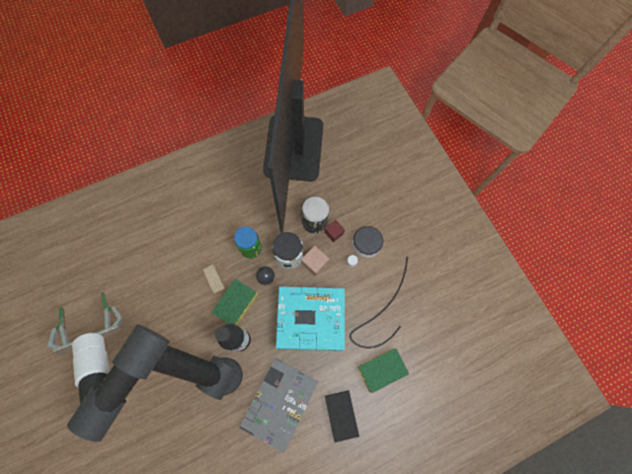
the book at (278,405) depth estimate ... 99.8 cm
the spot at pixel (272,99) z-depth ... 204.1 cm
the block at (334,230) camera distance ... 111.5 cm
the book at (278,405) / the sponge at (383,370) distance ... 27.6 cm
Distance (the spot at pixel (215,396), the block at (334,230)) ... 51.5 cm
dist the spot at pixel (272,99) to the spot at pixel (197,281) ... 125.4 cm
straight-line distance the spot at pixel (242,320) to the spot at pixel (185,114) ... 133.3 cm
the spot at pixel (215,396) z-depth ... 90.4 cm
